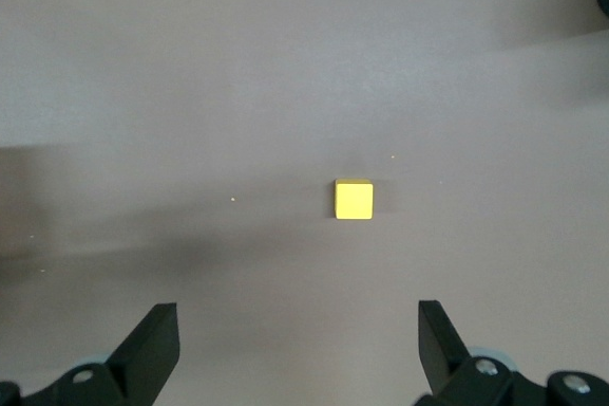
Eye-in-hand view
[request] Align with the block: left or right?
[reply] right
[request] What's the along-axis gap between the gripper tips and the block? Measure in cm.
[reply] 40.5 centimeters
